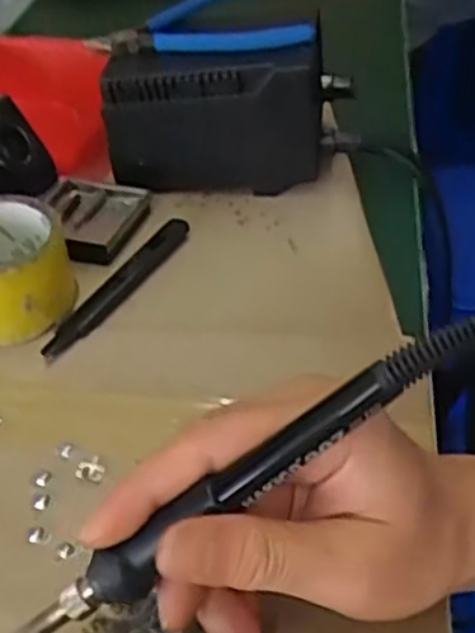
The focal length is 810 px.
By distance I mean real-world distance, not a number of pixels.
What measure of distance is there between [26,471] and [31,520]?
0.100 feet

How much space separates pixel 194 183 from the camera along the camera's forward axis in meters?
0.57

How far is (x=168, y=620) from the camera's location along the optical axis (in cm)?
26.2

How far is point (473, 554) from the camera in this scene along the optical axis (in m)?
0.28

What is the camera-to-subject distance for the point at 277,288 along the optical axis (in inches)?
18.72

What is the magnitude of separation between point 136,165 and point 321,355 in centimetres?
21.7

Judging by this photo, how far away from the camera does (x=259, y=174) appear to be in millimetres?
550

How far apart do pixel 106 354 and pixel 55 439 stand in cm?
6.1

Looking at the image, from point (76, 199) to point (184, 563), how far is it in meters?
0.37

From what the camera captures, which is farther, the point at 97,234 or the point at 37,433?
the point at 97,234

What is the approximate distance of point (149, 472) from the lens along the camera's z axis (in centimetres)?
25.4

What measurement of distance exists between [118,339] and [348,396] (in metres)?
0.22

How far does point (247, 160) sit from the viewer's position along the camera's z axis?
54.0 centimetres

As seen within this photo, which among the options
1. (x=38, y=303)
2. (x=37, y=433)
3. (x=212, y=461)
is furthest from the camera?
(x=38, y=303)

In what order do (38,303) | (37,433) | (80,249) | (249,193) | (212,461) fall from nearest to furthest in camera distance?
(212,461) < (37,433) < (38,303) < (80,249) < (249,193)

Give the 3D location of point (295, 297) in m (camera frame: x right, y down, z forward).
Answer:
(0.033, -0.011, 0.469)

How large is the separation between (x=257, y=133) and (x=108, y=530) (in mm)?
330

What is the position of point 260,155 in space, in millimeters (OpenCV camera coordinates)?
(15, -104, 534)

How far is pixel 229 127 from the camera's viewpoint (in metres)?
0.52

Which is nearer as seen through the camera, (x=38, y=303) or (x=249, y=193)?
(x=38, y=303)

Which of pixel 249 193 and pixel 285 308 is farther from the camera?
pixel 249 193

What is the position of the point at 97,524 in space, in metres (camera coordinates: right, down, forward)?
(-0.044, 0.066, 0.251)

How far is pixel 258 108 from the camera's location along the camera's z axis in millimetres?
511
